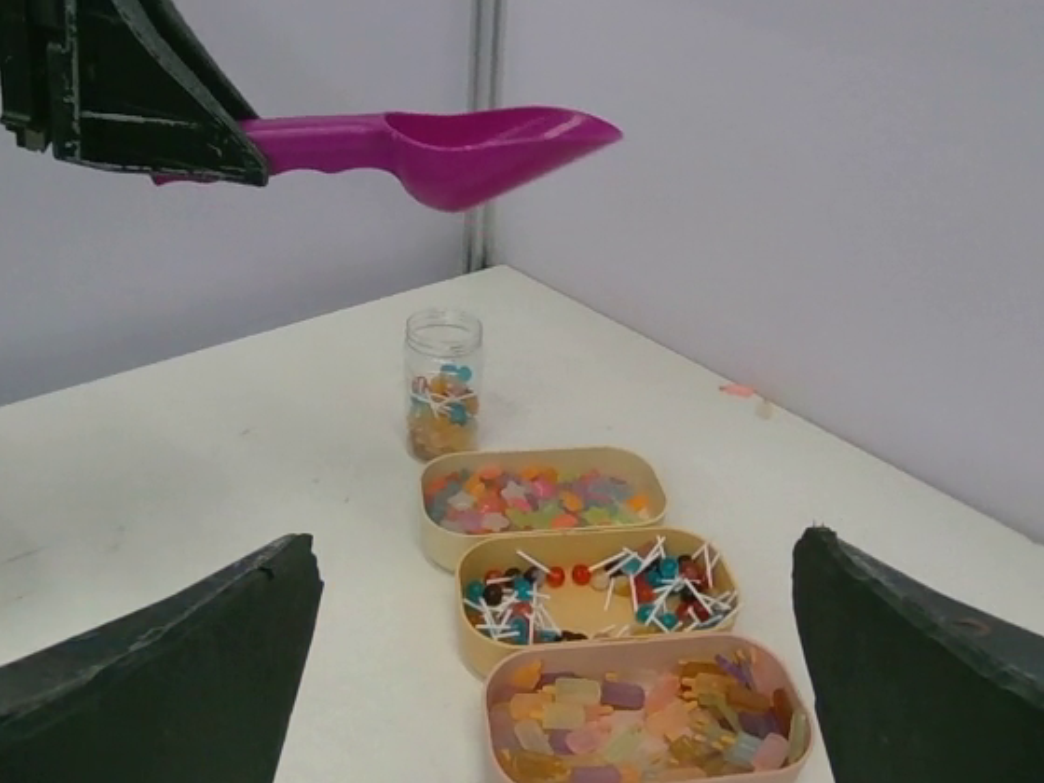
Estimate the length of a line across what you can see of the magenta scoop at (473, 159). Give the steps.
True span ≈ 15.2 cm
Opposite edges: (271, 168), (584, 155)
Span in the image = √((584 − 271)² + (168 − 155)²) = 313 px
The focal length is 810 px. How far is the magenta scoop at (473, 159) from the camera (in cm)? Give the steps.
Distance from the camera = focal length × true span ÷ span in the image = 810 × 15.2 ÷ 313 = 39.3 cm
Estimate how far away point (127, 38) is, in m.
0.32
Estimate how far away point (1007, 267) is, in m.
0.63
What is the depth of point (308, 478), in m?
0.67
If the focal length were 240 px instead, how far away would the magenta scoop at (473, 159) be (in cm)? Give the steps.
Distance from the camera = focal length × true span ÷ span in the image = 240 × 15.2 ÷ 313 = 11.7 cm
